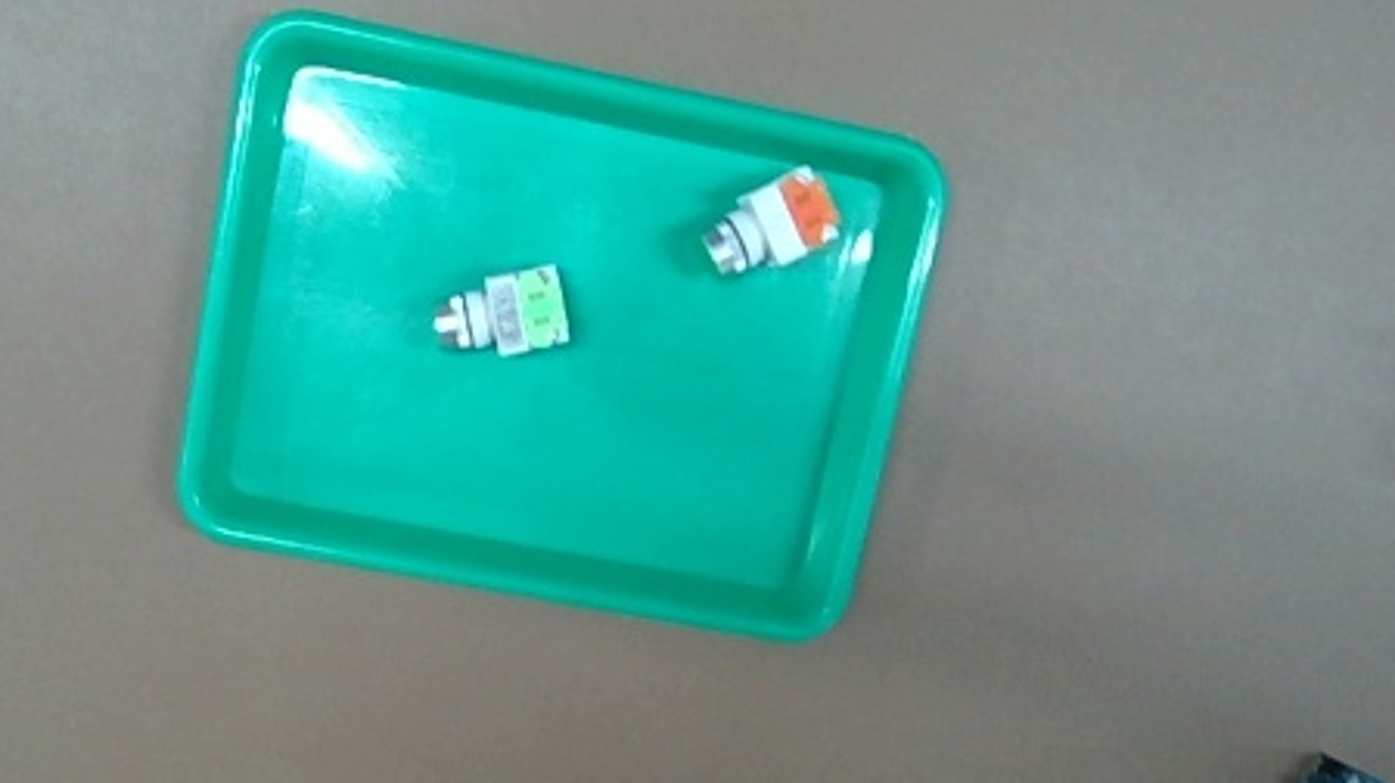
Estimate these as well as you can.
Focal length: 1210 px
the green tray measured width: 13.3 in
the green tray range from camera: 24.3 in
